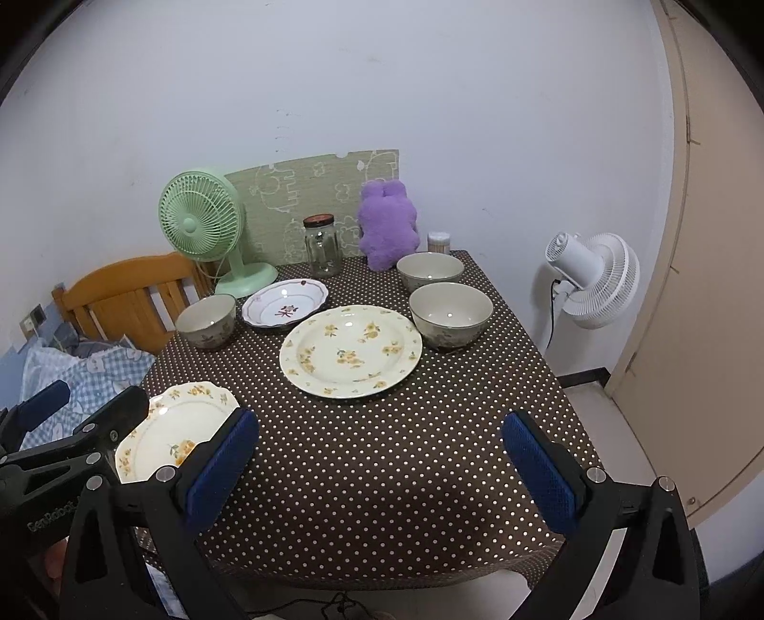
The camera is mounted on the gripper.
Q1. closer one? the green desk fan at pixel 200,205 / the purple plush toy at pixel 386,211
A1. green desk fan

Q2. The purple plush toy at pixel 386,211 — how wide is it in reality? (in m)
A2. 0.128

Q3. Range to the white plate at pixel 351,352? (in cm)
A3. 44.6

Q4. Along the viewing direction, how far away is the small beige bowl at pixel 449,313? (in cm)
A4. 46.2

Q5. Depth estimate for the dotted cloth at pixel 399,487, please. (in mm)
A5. 271

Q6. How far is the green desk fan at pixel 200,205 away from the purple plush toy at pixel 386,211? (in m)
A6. 0.404

